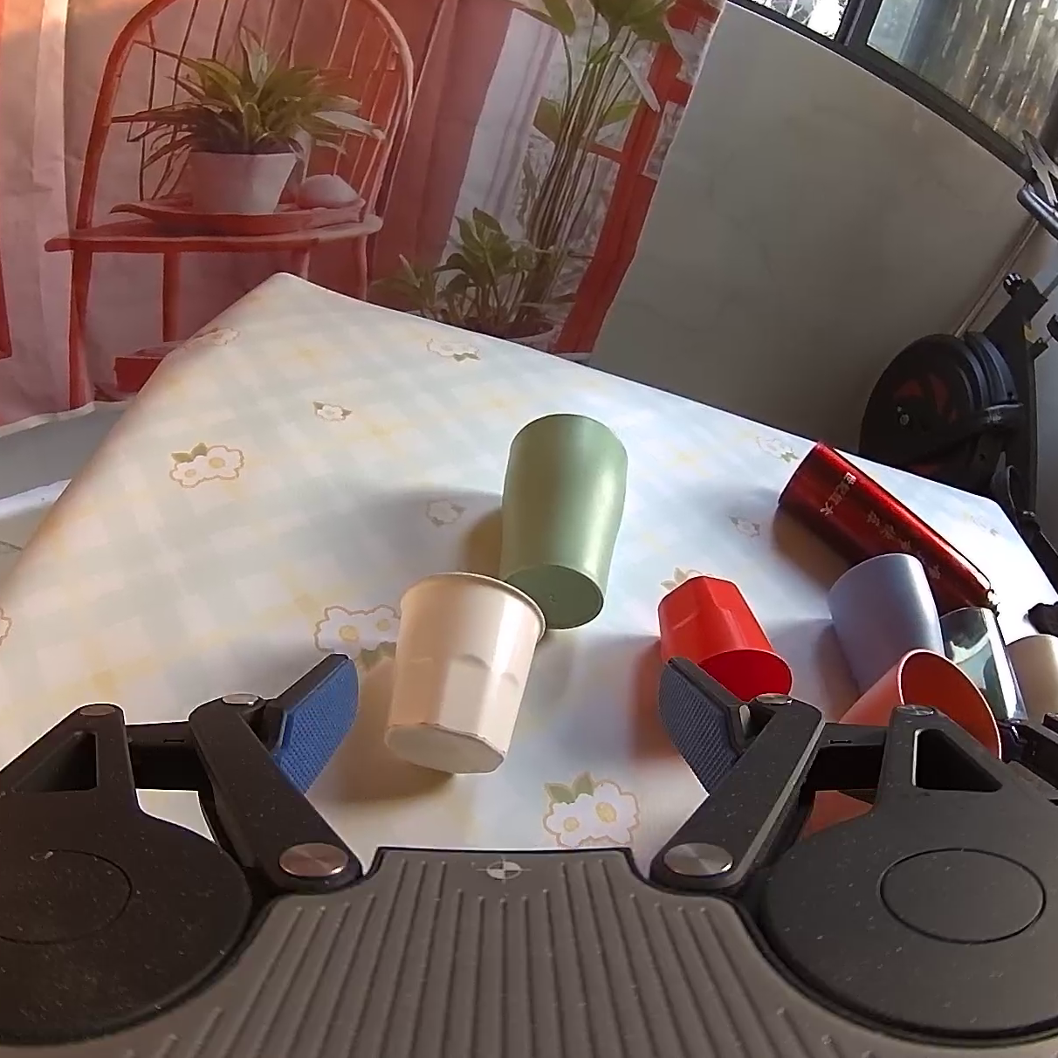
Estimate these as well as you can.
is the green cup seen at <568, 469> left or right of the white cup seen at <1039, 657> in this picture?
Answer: left
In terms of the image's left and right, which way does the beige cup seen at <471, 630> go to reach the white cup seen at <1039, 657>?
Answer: right
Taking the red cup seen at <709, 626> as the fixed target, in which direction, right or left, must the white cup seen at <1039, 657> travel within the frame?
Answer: left
